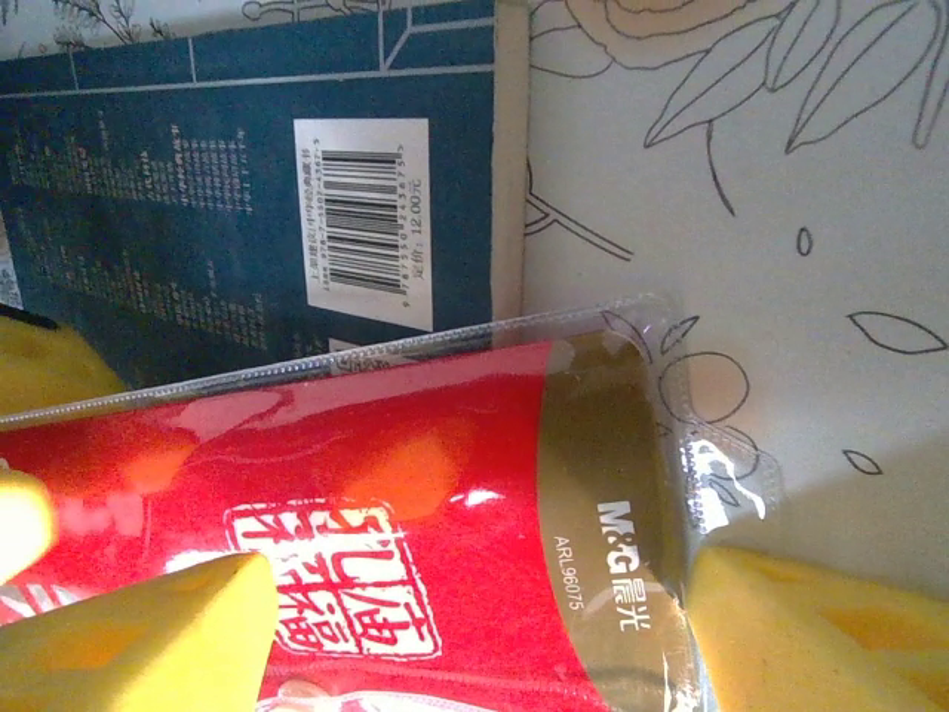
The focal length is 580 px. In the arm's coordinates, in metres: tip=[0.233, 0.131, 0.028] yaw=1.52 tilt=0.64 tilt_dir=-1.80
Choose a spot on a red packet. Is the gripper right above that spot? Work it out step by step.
Red packet: pixel (401, 490)
Where the gripper would land: (491, 571)
Offset right in the image ≈ -0.013 m
Offset up in the image ≈ 0.013 m
Image right, in the arm's axes = (cos(yaw), sin(yaw)) = (cos(1.52), sin(1.52)) = (0.051, 0.999)
Image up, in the arm's axes = (-sin(yaw), cos(yaw)) = (-0.999, 0.051)
Move = offset right × image right + offset up × image up = -0.013 × (0.051, 0.999) + 0.013 × (-0.999, 0.051) = (-0.014, -0.012) m
Target = tip + move = (0.233, 0.131) + (-0.014, -0.012) = (0.219, 0.119) m
Length of the move = √((-0.014)² + (-0.012)²) = 0.018 m
Lined up (within 0.02 m)? 0.018 < 0.02, so yes
